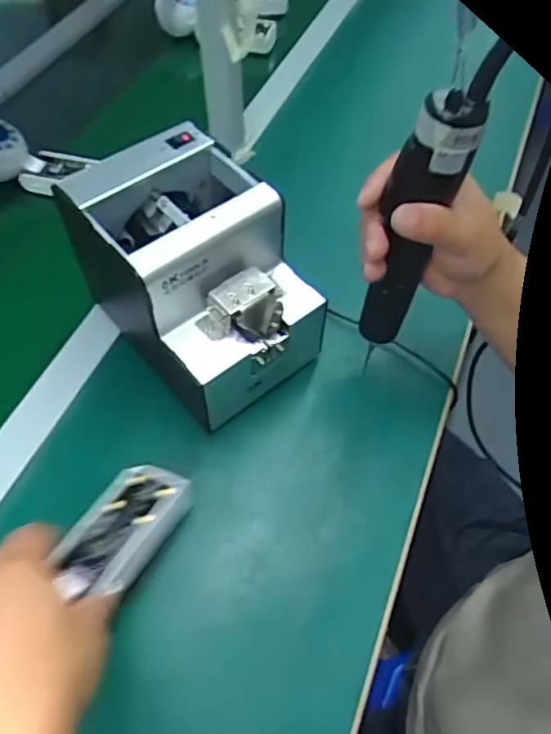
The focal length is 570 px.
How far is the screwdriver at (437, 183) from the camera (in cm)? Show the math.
Edge pixels: (463, 93), (360, 333)
Actual size parallel to the image plane ≈ 18.0 cm
Size in pixels = √((463 − 360)² + (333 − 93)²) = 261 px
Distance from the camera = focal length × actual size ÷ size in pixels = 570 × 18.0 ÷ 261 = 39.3 cm
